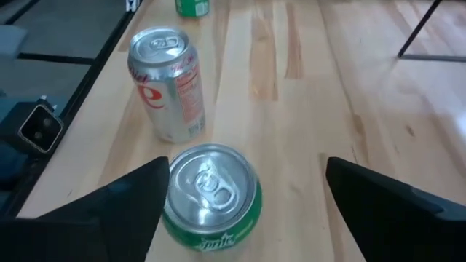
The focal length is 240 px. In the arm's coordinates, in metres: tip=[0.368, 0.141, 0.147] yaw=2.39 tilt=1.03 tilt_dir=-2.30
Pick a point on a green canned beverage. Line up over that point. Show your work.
Green canned beverage: pixel (211, 196)
Going straight down, the gripper lands at: (251, 199)
Gap right in the image ~ -0.023 m
Gap up in the image ~ 0.001 m
Image right, in the arm's axes = (cos(yaw), sin(yaw)) = (cos(2.39), sin(2.39)) = (-0.731, 0.683)
Image up, in the arm's axes = (-sin(yaw), cos(yaw)) = (-0.683, -0.731)
Move = gap right * image right + gap up * image up = -0.023 * (-0.731, 0.683) + 0.001 * (-0.683, -0.731) = (0.016, -0.016) m
Target = tip + move = (0.368, 0.141) + (0.016, -0.016) = (0.384, 0.125) m
Length of the move = sqrt(0.016**2 + (-0.016)**2) = 0.023 m
Lined up before moving (within 0.02 m)? 0.023 >= 0.02, so no
